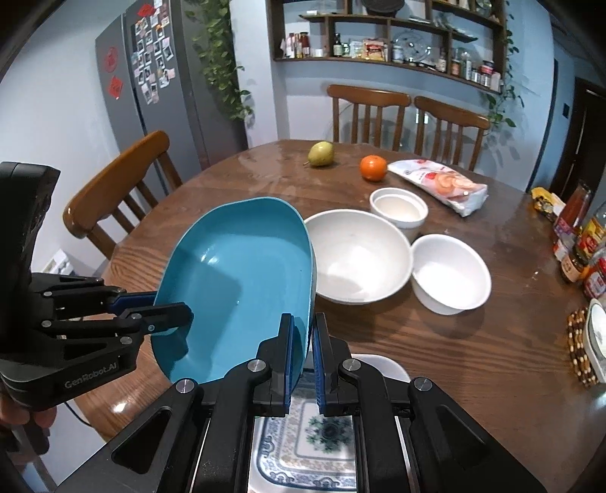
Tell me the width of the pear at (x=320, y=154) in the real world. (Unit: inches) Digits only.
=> 2.3
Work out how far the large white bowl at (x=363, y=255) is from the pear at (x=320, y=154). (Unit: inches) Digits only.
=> 11.7
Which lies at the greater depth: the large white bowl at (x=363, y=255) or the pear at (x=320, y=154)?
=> pear
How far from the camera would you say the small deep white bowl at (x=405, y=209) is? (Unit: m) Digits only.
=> 0.324
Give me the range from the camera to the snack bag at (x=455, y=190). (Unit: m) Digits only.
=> 0.356
